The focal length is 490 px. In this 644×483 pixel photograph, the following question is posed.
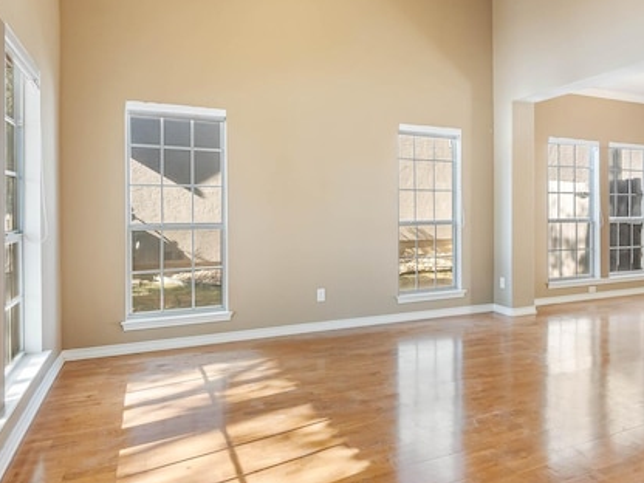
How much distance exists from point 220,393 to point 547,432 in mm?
2108

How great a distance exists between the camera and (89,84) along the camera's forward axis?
431 cm

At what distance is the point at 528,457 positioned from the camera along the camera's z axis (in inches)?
96.4

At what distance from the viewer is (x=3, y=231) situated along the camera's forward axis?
8.56ft

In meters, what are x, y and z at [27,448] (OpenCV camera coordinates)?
(-1.52, 1.07, 2.83)

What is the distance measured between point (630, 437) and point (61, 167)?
14.7ft

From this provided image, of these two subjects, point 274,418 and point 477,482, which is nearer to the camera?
point 477,482

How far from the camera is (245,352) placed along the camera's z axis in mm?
4479

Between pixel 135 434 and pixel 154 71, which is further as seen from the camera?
pixel 154 71

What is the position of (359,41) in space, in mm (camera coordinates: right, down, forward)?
(408, -2100, 5064)

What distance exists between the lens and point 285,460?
2.57 meters

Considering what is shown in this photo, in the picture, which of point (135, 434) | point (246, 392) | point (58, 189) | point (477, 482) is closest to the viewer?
point (477, 482)

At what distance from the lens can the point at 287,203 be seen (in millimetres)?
4903

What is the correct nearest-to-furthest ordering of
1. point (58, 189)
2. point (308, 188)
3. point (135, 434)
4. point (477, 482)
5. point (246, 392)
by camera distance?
point (477, 482)
point (135, 434)
point (246, 392)
point (58, 189)
point (308, 188)

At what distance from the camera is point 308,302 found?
5079 millimetres

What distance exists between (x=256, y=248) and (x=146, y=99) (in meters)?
1.63

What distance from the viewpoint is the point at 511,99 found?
535 cm

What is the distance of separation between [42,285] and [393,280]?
10.6 ft

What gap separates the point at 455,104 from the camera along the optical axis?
5.52 metres

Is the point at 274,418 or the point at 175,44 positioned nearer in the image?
the point at 274,418

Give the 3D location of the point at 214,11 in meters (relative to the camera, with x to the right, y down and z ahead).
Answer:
(-0.97, -2.12, 4.58)

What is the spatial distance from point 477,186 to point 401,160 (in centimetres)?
101

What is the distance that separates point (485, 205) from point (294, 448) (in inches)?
158
